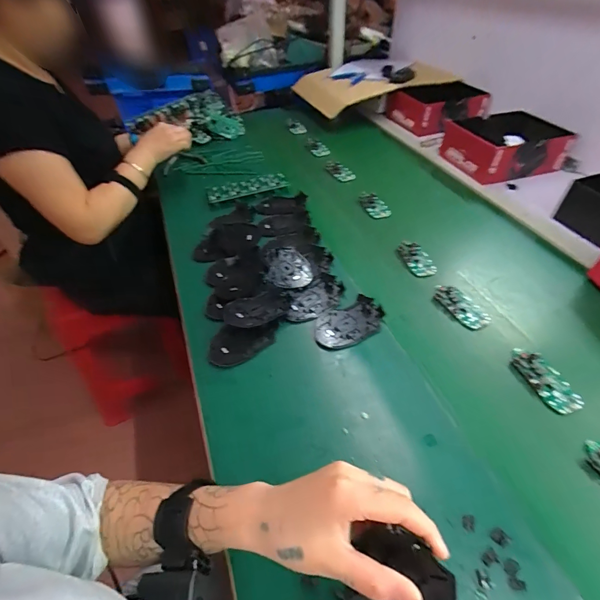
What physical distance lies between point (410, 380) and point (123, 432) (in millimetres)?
1195

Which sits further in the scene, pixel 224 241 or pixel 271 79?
pixel 271 79

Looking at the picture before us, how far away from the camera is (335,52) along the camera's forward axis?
1.340 meters

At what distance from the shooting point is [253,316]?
0.544m

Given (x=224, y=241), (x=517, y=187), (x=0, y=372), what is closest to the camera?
(x=224, y=241)

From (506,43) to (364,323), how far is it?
99.4 cm

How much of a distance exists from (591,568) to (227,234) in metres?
0.697

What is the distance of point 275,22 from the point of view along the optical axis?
56.69 inches

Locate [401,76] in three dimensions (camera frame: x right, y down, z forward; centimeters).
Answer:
(32.1, -70.5, 110.4)

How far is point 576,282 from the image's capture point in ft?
2.029

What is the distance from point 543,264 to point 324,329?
45.3 cm

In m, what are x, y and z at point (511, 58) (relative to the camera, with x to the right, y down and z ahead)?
(0.610, -0.697, 1.009)

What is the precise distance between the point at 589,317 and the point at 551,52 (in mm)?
859

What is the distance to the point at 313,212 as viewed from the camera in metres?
0.771

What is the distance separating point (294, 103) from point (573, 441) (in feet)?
4.086

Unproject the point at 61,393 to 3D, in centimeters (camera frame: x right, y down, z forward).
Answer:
(-89.0, 34.7, 130.1)

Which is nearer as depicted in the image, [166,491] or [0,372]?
[166,491]

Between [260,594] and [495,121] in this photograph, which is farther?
[495,121]

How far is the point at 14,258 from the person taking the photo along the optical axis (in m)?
1.803

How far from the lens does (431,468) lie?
1.304 feet

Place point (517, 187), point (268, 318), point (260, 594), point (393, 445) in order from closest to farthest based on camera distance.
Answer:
point (260, 594)
point (393, 445)
point (268, 318)
point (517, 187)

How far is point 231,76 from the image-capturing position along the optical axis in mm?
1373

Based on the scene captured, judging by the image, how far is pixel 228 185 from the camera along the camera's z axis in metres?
0.856
